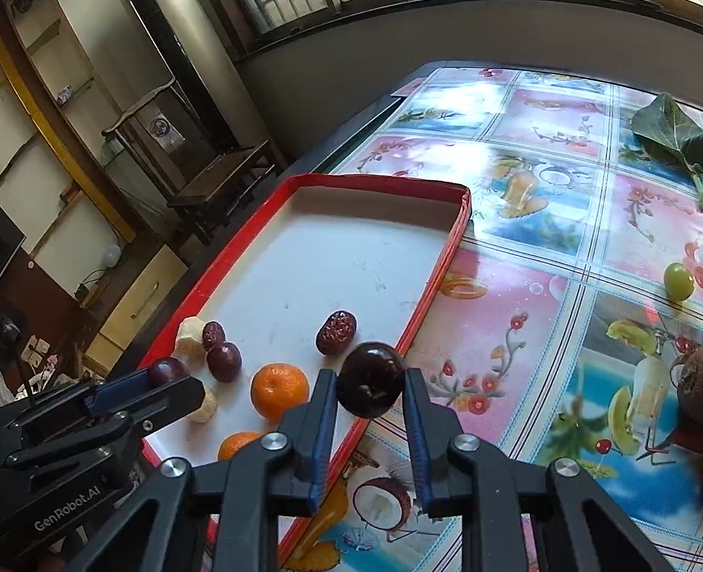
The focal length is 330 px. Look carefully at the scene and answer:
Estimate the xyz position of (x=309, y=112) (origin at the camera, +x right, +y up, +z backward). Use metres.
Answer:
(-0.237, 0.952, -1.645)

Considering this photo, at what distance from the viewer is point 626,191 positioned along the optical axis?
0.688 feet

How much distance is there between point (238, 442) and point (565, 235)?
25.9 centimetres

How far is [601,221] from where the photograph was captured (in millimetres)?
204

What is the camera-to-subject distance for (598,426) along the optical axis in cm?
13.0

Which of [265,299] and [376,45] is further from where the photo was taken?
[376,45]

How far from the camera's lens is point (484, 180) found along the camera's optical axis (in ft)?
0.92

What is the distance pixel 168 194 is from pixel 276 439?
5.364 feet

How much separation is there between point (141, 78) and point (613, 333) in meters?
2.18

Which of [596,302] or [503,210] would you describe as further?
[503,210]

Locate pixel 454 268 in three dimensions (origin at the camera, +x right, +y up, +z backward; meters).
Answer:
(0.074, 0.013, -0.232)

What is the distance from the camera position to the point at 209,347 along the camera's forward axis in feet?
0.81

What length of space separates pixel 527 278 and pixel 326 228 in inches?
7.18

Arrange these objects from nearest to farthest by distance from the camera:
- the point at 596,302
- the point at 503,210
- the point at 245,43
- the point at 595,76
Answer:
the point at 596,302 < the point at 503,210 < the point at 595,76 < the point at 245,43

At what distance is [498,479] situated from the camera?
6.2 centimetres

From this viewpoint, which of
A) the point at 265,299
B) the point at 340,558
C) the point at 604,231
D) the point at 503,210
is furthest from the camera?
the point at 265,299

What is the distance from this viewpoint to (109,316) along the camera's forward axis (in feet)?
4.31

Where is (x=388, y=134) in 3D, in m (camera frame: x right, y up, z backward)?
(0.046, 0.196, -0.398)

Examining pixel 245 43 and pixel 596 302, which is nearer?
pixel 596 302

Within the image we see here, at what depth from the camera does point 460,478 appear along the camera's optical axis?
0.226 feet

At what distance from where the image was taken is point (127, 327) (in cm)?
139.9

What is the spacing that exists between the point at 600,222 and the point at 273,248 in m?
0.29
